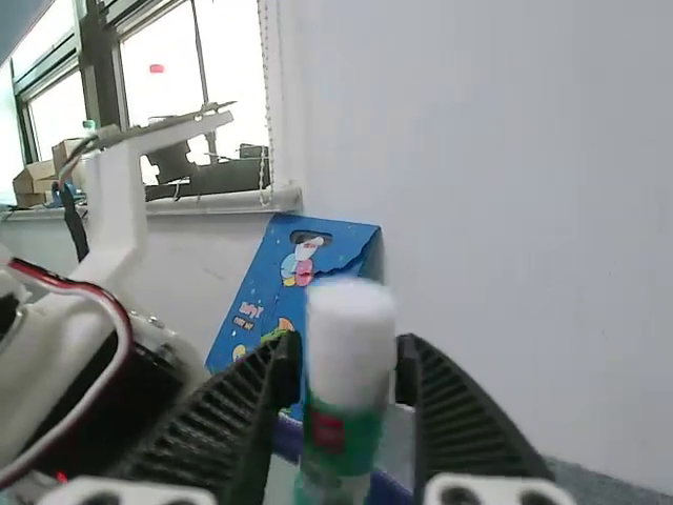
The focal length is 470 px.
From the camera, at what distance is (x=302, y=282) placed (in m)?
0.564

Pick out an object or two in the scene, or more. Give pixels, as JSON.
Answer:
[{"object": "glue stick", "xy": [347, 358]}]

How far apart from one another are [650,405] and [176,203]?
696 mm

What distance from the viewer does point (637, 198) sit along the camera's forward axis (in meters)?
0.383

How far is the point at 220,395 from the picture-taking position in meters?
0.099

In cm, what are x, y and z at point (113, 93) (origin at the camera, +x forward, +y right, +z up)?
(135.8, -66.5, 45.6)

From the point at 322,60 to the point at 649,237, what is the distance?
1.326 feet

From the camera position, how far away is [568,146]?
1.348ft

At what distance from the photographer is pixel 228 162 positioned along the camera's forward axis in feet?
2.400

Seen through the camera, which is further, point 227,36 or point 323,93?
point 227,36

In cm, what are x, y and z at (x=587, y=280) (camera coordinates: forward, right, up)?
(41.7, 21.1, -2.4)

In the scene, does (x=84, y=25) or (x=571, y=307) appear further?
(x=84, y=25)

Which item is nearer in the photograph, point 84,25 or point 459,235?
point 459,235

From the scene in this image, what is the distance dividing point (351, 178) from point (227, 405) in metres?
0.492

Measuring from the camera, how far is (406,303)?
0.546 meters

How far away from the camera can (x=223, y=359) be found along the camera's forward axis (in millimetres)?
599

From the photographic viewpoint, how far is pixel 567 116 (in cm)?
40.8

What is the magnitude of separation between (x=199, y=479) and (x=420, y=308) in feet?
1.546
